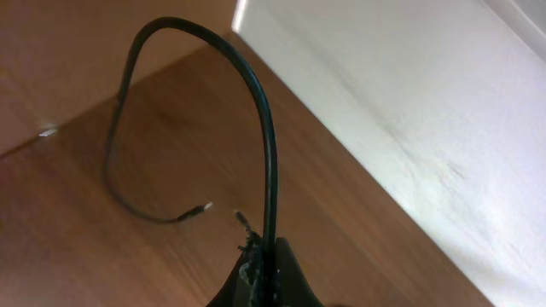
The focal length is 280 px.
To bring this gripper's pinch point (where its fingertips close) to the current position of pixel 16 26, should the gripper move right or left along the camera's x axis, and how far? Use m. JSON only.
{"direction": "left", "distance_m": 0.273}

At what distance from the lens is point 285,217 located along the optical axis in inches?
20.93

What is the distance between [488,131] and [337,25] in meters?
0.290

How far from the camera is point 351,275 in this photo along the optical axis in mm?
535

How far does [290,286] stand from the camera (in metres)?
0.063

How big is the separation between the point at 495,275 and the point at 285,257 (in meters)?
0.710

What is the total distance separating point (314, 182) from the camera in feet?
1.901

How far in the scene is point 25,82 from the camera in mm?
347

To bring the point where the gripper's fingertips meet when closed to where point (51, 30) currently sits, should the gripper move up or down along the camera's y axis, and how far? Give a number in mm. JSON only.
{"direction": "up", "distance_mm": 180}

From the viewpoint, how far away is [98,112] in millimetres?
483

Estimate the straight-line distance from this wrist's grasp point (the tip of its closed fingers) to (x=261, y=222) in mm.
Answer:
429

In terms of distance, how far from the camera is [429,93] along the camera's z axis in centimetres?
43.7

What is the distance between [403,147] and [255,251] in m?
0.522

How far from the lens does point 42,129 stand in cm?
43.1

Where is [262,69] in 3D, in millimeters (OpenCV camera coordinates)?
(-27, -195, 639)

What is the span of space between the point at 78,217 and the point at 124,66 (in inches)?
10.04

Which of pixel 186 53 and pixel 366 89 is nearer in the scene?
pixel 366 89

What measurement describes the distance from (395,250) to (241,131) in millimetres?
412

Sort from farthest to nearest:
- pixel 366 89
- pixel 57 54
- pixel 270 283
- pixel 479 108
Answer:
1. pixel 366 89
2. pixel 479 108
3. pixel 57 54
4. pixel 270 283

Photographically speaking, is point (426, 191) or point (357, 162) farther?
point (357, 162)

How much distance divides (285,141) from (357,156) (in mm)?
177

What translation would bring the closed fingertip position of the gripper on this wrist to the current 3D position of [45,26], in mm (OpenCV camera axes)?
(-261, -180, 219)

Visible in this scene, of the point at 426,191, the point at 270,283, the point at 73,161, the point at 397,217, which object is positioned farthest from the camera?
the point at 397,217

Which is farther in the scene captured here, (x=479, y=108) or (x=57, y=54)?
(x=479, y=108)

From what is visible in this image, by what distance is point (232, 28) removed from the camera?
645mm

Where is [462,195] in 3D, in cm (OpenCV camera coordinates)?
(35.0, 7.7, 50.8)

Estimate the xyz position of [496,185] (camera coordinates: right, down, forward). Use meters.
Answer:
(0.367, 0.052, 0.453)
